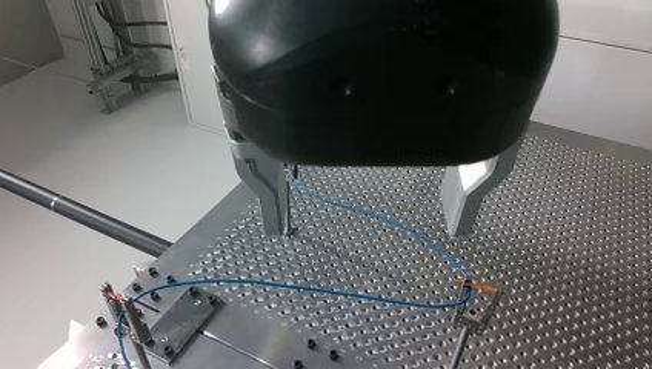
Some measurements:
The distance between the lens and the point at (149, 129) is 2107 mm.
Comparing how far the point at (326, 303) and the point at (439, 205) are from the camera, the farther is the point at (439, 205).
From where the picture was taken, the point at (220, 314) is about 586 mm away.
